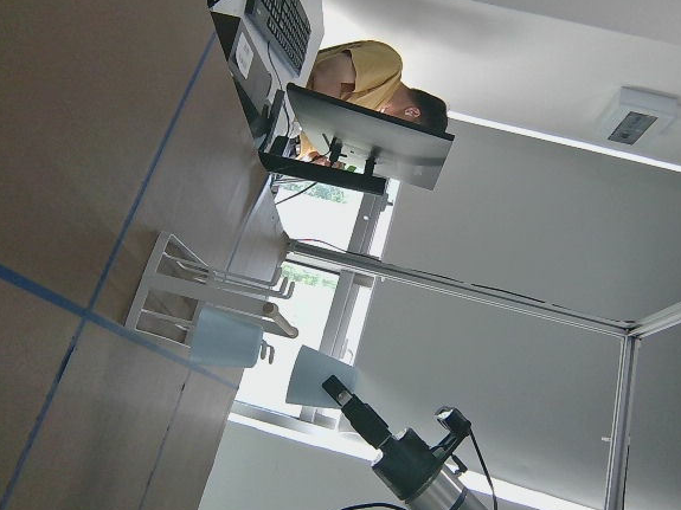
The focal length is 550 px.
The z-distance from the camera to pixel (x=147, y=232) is 69 cm.
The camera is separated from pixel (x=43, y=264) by 51 cm.
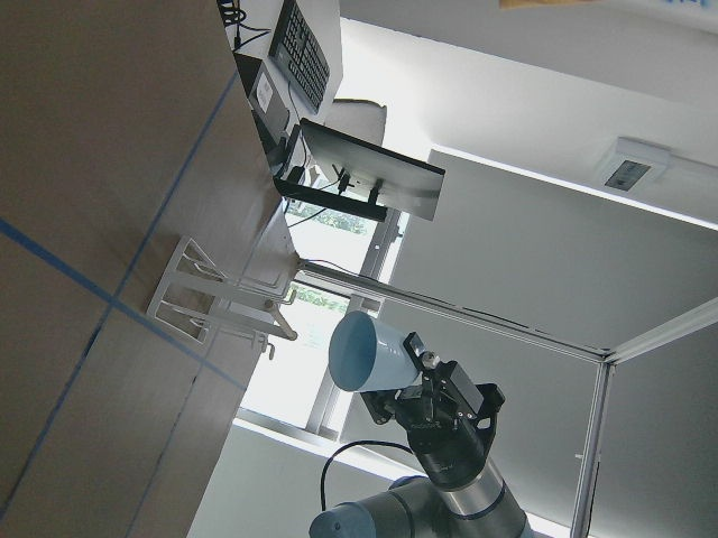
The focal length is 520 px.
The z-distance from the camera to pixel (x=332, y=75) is 168 cm.
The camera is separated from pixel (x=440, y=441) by 62 cm.
